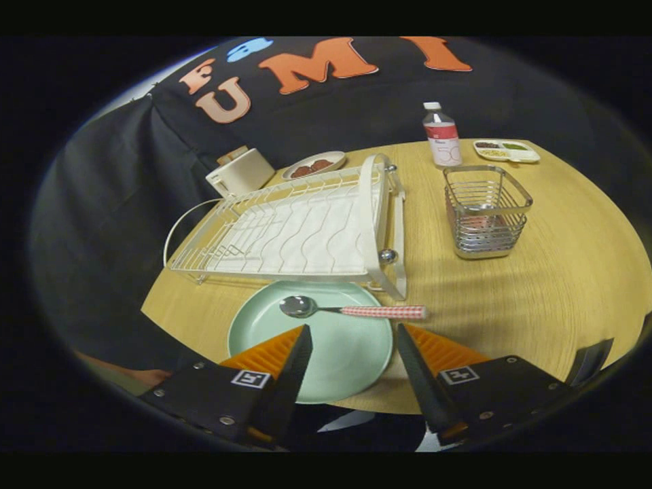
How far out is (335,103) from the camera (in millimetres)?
551

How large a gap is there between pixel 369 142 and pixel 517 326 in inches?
26.80

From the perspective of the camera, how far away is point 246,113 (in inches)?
25.07

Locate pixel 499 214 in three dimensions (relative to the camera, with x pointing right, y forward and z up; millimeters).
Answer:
(173, 173, 38)

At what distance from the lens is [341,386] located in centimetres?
18.0

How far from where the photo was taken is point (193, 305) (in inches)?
16.15

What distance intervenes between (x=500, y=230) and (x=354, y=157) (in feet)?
1.611

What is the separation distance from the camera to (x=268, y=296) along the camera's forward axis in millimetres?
303

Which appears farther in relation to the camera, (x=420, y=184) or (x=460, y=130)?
(x=460, y=130)

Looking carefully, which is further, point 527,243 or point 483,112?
point 483,112

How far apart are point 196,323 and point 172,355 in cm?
75.5

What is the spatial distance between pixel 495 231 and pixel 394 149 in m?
0.426

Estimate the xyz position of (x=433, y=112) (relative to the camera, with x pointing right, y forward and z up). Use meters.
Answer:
(0.182, 0.293, 0.273)

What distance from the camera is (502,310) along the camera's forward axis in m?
0.171

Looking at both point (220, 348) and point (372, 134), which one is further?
point (372, 134)

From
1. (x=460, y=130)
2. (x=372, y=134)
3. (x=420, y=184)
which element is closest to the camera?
(x=420, y=184)

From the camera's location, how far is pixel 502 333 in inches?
6.16

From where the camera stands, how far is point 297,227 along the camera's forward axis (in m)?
0.417

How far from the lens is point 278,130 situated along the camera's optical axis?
683 millimetres

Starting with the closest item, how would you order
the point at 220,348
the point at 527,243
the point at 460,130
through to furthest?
the point at 527,243 < the point at 220,348 < the point at 460,130

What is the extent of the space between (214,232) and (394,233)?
0.564 metres

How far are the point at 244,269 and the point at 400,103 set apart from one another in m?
0.645

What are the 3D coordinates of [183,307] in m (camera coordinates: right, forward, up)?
(-0.333, 0.420, -0.160)
